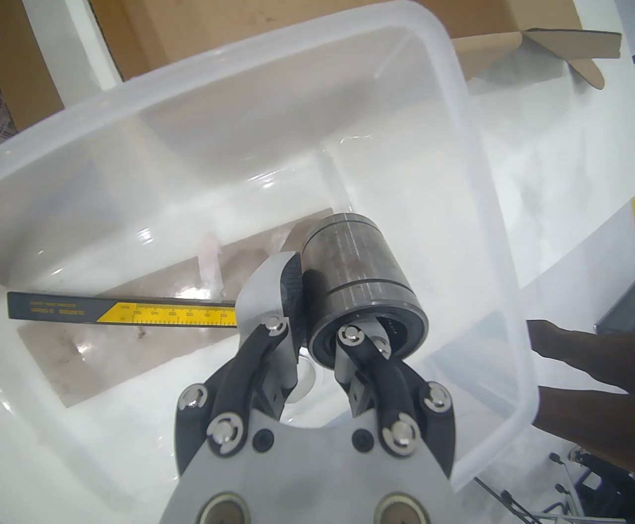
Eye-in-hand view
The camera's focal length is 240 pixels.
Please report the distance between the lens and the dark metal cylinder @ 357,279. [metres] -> about 0.101m
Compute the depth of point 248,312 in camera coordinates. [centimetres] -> about 10.6cm
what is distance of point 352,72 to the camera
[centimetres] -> about 8.6cm
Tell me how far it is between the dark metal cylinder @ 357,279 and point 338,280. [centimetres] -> about 0.9cm
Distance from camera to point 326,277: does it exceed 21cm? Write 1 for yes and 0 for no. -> 0
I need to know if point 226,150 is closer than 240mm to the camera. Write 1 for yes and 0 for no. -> 1
